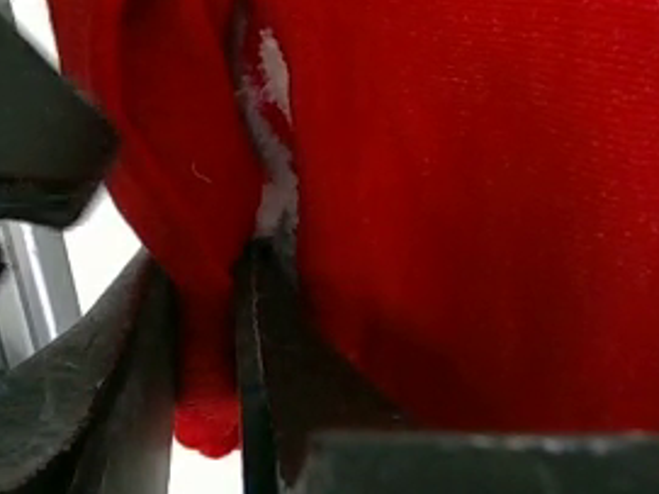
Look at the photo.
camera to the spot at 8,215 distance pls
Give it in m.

It's about 0.096 metres away.

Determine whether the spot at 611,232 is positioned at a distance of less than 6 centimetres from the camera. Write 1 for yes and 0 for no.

0

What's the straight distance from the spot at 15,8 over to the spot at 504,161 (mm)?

About 130 millimetres, straight-line.

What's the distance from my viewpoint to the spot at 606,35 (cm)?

Around 8.7 centimetres.

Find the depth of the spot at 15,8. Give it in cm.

Maybe 19.2 centimetres.

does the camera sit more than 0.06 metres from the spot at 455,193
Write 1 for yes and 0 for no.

1

